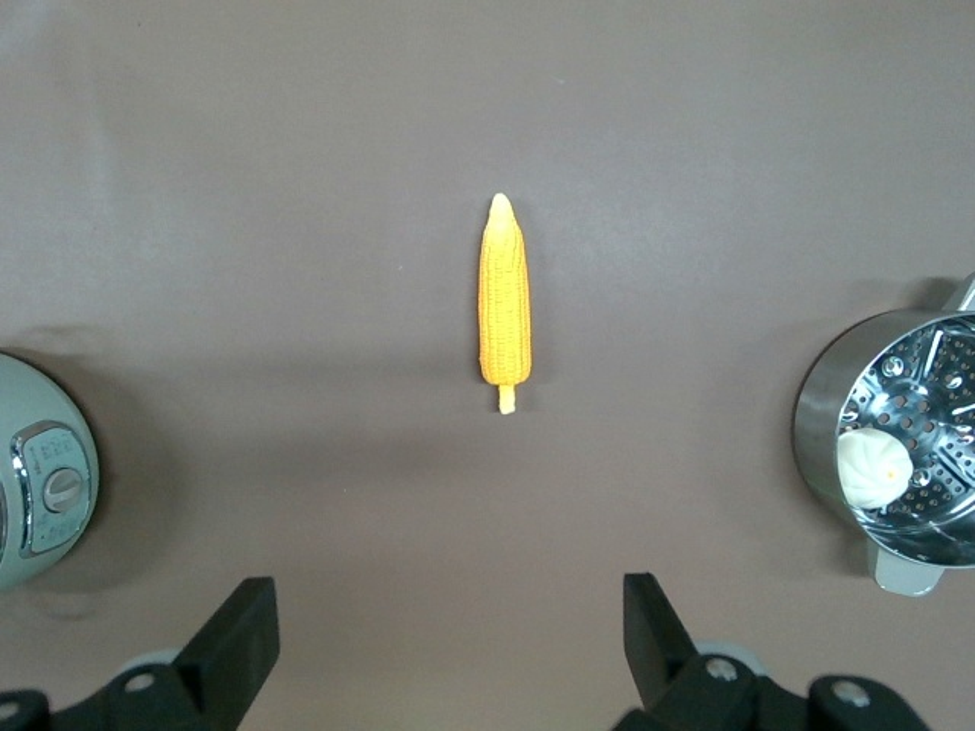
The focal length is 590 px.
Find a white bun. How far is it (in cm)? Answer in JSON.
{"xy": [872, 466], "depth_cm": 55.6}
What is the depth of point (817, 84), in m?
0.552
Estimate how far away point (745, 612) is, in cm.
63.0
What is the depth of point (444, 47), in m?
0.558
